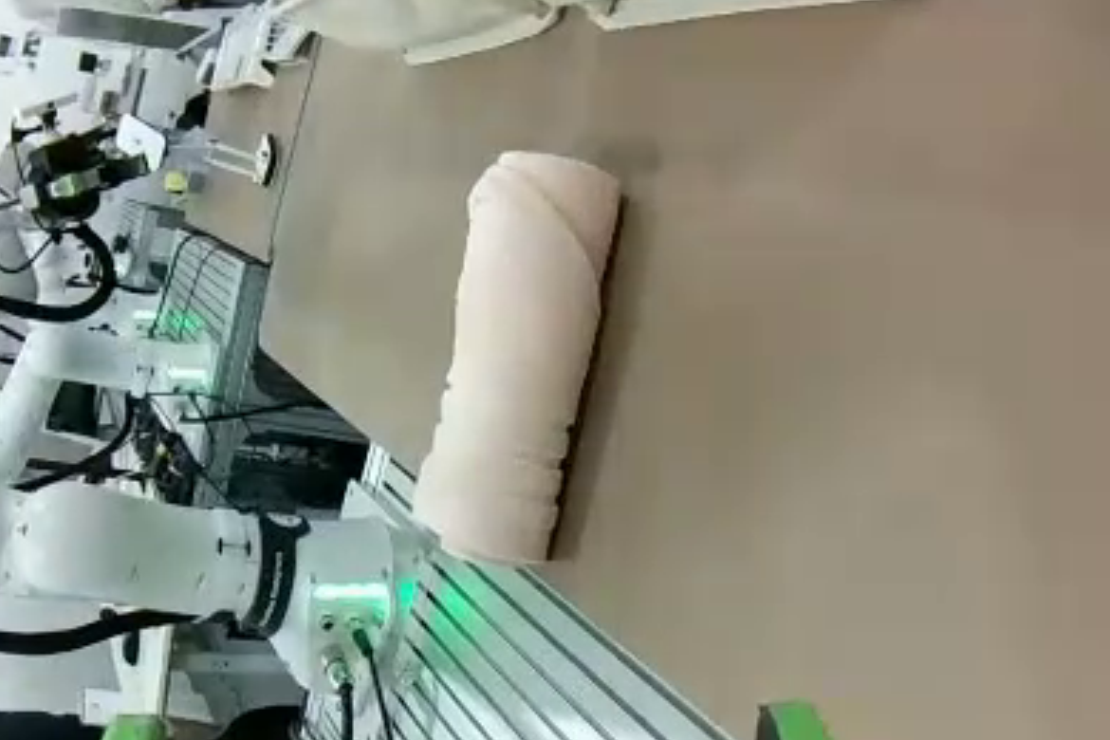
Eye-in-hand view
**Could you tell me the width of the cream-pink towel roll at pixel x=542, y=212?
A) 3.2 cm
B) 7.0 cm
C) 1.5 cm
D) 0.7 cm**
B

